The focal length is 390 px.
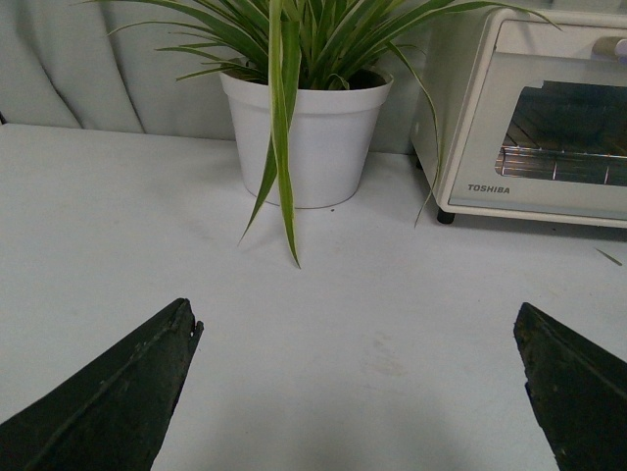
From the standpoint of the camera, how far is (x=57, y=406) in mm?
62

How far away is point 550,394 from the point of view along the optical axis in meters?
0.09

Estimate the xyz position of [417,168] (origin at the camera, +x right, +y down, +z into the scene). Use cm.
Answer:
(14.5, -10.1, 54.1)

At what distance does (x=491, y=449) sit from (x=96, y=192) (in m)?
0.44

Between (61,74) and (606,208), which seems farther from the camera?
(61,74)

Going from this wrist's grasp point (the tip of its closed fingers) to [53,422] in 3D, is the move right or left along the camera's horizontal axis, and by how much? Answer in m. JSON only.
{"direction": "left", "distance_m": 0.050}

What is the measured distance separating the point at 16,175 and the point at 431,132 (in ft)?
1.58

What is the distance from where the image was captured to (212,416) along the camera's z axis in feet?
0.73

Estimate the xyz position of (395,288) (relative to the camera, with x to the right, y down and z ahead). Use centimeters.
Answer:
(6.9, 4.0, 32.7)

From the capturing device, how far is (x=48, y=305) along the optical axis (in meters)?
0.29

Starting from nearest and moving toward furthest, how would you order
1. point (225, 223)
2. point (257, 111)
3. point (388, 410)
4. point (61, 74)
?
point (388, 410)
point (257, 111)
point (225, 223)
point (61, 74)

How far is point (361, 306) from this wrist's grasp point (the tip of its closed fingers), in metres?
0.21

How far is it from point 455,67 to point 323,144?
0.459ft

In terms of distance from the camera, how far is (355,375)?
0.25 m

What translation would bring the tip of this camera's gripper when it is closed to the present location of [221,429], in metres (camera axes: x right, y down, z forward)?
(-0.061, 0.086, 0.114)

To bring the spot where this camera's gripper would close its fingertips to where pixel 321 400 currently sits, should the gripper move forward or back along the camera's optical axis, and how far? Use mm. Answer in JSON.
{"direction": "forward", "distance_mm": 133}

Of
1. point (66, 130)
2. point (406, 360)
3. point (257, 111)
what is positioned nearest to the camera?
point (406, 360)

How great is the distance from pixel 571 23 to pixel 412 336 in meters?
0.25

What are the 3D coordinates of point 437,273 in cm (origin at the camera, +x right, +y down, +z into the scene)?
(11.1, 2.9, 34.9)

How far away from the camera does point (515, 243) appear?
39.5 cm

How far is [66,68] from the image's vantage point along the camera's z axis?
0.52 metres

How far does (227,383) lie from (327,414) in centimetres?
6.4

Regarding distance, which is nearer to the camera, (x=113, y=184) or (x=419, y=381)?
(x=419, y=381)

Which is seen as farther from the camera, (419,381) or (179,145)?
(179,145)

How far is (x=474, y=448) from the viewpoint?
216 millimetres

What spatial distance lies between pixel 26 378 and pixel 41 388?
0.01 meters

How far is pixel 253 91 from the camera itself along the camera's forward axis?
34.5 centimetres
